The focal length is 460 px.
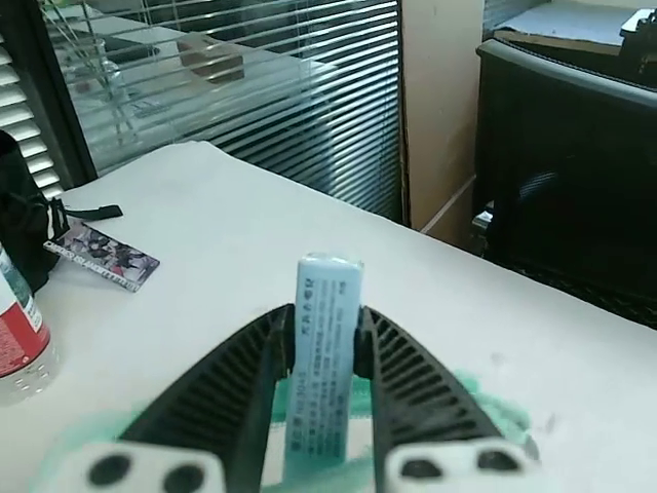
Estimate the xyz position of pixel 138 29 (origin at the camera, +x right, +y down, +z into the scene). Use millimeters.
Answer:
(-271, -295, 629)

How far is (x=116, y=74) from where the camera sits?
0.632 metres

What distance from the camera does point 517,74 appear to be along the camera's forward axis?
487 mm

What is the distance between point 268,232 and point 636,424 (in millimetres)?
380

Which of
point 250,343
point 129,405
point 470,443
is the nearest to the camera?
point 470,443

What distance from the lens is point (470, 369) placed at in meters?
0.383

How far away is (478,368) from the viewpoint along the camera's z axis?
384mm

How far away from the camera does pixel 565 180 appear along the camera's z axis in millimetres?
545

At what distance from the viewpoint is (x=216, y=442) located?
0.085 meters

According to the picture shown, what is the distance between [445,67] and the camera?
1042mm

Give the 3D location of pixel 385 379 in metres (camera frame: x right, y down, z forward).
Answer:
(0.011, 0.030, 0.104)

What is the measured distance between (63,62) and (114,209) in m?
0.207

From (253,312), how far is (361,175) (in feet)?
2.489

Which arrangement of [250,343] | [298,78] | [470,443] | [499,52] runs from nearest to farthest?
[470,443], [250,343], [499,52], [298,78]

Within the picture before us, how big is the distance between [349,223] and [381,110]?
0.641 meters

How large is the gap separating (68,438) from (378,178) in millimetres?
965

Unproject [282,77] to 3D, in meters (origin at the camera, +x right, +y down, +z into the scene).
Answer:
(-0.101, -0.308, 0.844)

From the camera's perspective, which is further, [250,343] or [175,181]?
[175,181]

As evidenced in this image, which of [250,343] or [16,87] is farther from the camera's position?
[16,87]

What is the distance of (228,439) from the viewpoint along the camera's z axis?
86mm

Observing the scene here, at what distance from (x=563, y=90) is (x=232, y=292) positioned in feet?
1.253

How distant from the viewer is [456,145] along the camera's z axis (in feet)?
4.046

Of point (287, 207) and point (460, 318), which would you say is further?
point (287, 207)
